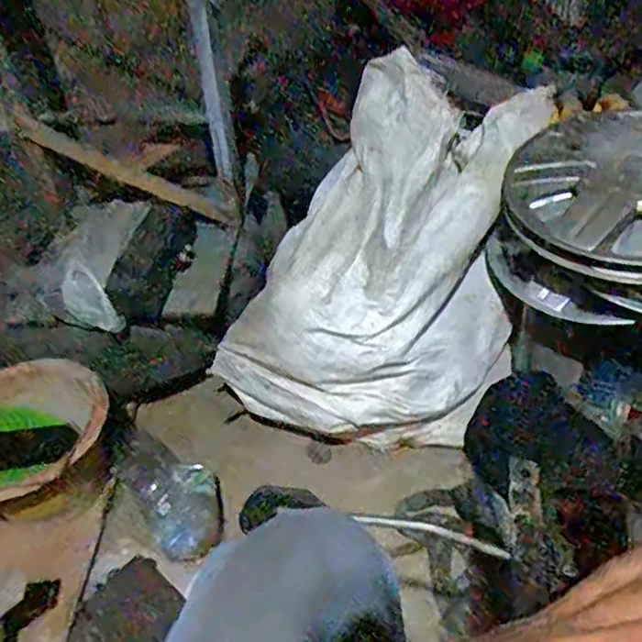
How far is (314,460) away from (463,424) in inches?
9.74

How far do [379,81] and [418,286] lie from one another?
13.63 inches

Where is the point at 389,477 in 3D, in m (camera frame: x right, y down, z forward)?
(0.112, 0.256, 1.038)

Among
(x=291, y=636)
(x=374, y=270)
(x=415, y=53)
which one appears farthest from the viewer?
(x=415, y=53)

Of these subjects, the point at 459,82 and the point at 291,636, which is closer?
the point at 291,636

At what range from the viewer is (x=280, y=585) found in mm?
402

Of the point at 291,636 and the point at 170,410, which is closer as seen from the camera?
the point at 291,636

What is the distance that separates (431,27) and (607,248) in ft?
1.505

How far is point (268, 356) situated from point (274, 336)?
0.127 ft

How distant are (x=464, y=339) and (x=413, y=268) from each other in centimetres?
14.9

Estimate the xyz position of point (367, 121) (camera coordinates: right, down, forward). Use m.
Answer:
(0.070, -0.303, 0.964)

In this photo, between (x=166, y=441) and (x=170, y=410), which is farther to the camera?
(x=170, y=410)

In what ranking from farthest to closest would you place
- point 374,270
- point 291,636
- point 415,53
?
1. point 415,53
2. point 374,270
3. point 291,636

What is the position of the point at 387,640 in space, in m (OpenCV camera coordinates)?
(0.038, 0.184, 0.365)

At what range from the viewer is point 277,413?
3.330 feet

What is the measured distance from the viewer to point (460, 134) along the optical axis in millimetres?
1013

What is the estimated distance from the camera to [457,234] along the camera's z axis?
0.908 metres

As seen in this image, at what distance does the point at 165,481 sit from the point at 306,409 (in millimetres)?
240

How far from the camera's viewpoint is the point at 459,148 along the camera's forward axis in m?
1.014

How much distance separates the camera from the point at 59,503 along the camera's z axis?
90.3 centimetres

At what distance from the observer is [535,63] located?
39.65 inches

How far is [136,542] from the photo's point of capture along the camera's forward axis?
0.937 meters

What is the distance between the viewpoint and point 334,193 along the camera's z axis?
0.985 metres
